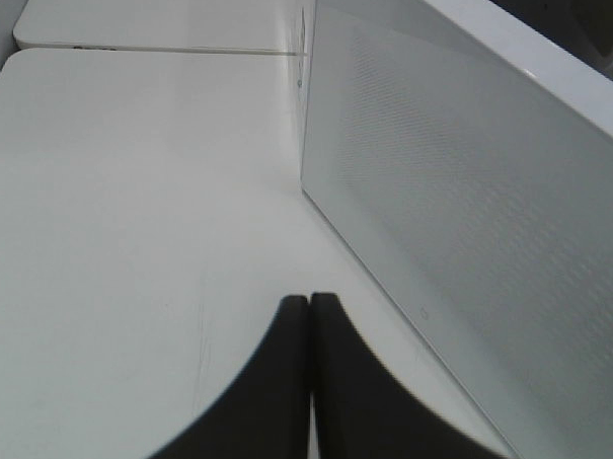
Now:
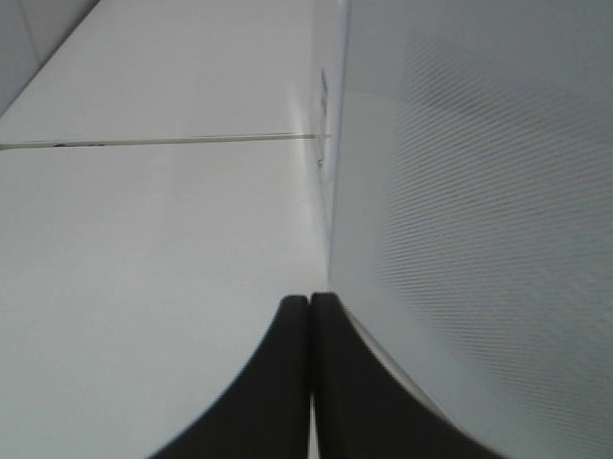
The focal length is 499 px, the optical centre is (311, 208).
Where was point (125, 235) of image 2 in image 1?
[142, 134]
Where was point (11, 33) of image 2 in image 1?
out of view
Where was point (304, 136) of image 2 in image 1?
[287, 53]
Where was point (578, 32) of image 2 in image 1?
[448, 60]
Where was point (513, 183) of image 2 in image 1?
[414, 137]
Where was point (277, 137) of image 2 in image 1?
[265, 52]
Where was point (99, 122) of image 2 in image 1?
[108, 26]
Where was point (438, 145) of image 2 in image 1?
[376, 104]
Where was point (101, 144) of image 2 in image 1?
[112, 48]
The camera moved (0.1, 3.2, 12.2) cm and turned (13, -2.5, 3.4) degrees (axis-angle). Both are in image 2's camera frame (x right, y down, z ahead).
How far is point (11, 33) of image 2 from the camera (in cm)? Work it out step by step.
Same point in image 1: out of view, so can't triangulate
Depth ~ 58.8 cm
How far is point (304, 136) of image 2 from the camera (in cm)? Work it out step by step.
Same point in image 1: (287, 53)
Lens distortion: small
Corrected for the turn = (287, 53) rotated by (-13, 2.5, -3.4) degrees = (304, 172)
Shift in y = 172 - 136 = 36 px
Pixels from centre = 172 - 208 = -36 px
Depth = (focal length * move down - pixels from centre * move ahead) / shift = (499 * 3.2 - (-36) * 12.2) / 36 = (1596.8 - (-439.2)) / 36 = 2036 / 36 = 56.6 cm
